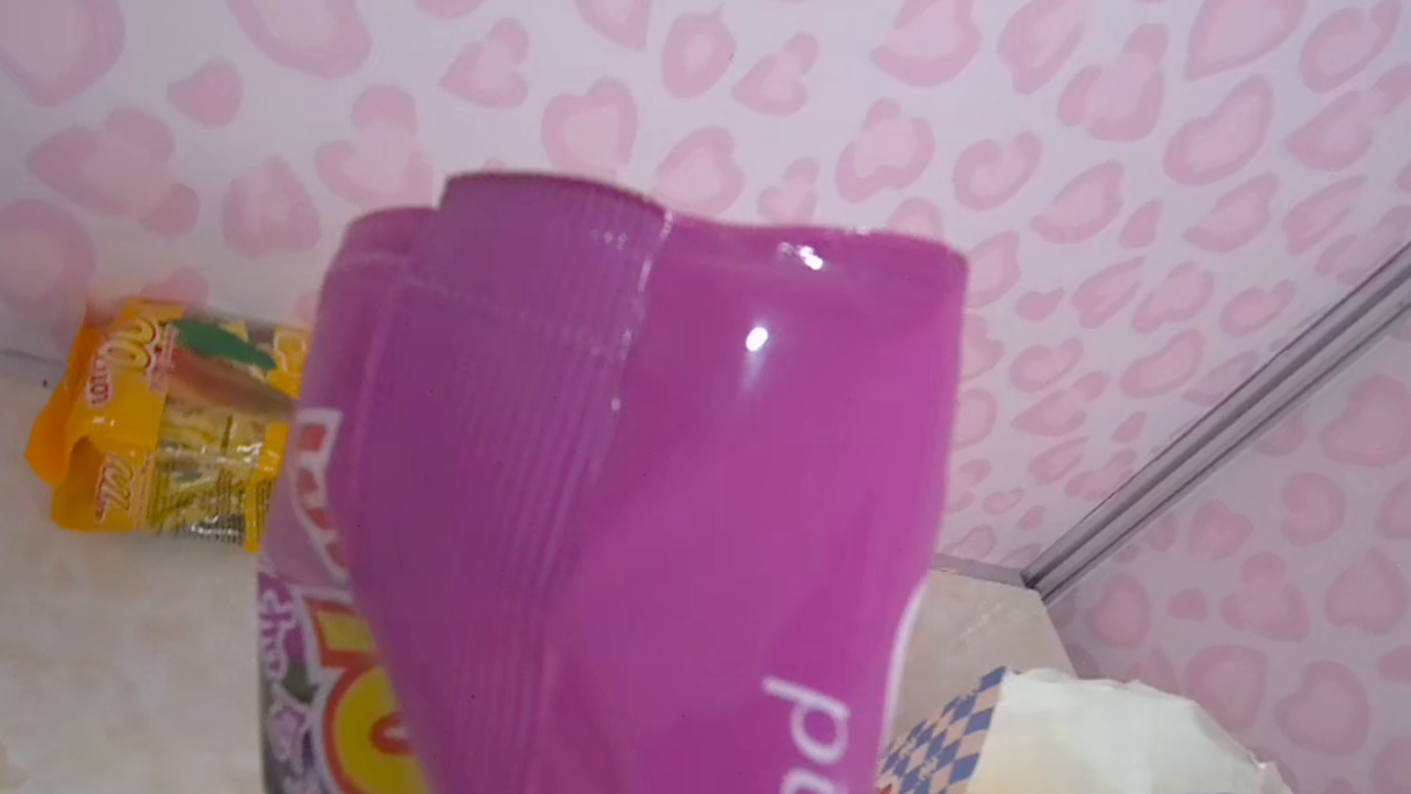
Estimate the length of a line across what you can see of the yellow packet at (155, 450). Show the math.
True size ≈ 12.8 cm
Edges: (139, 531), (185, 311)
Size in pixels = √((185 − 139)² + (531 − 311)²) = 225 px
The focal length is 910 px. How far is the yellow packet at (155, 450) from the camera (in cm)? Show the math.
Depth = focal length × true size ÷ size in pixels = 910 × 12.8 ÷ 225 = 51.8 cm
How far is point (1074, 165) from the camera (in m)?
0.608
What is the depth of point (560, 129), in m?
0.522
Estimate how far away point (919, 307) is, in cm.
8.5
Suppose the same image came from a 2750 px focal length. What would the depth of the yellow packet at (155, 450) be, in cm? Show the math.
Depth = focal length × true size ÷ size in pixels = 2750 × 12.8 ÷ 225 = 156.4 cm
